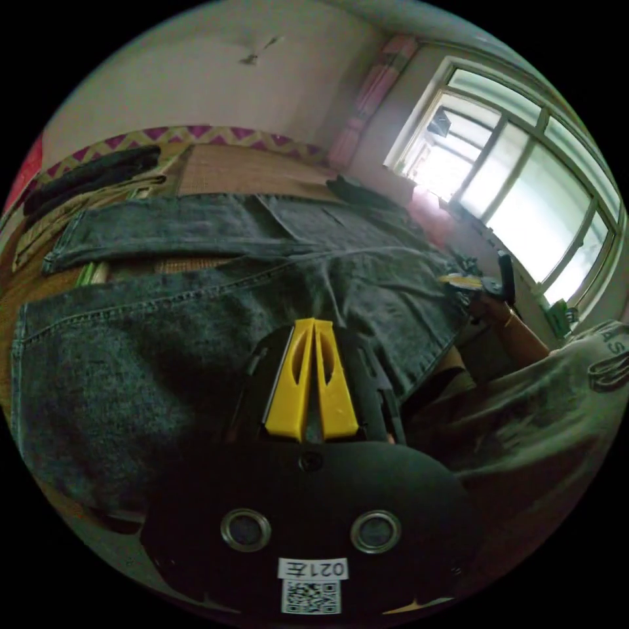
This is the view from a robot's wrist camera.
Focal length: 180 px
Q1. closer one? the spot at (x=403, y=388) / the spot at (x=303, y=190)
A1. the spot at (x=403, y=388)

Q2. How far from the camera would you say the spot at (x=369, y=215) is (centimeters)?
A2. 64.6 centimeters

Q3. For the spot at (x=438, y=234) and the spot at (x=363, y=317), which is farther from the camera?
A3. the spot at (x=438, y=234)

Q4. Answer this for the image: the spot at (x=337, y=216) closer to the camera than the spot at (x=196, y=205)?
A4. no

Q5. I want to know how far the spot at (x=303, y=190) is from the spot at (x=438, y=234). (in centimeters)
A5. 99.4 centimeters

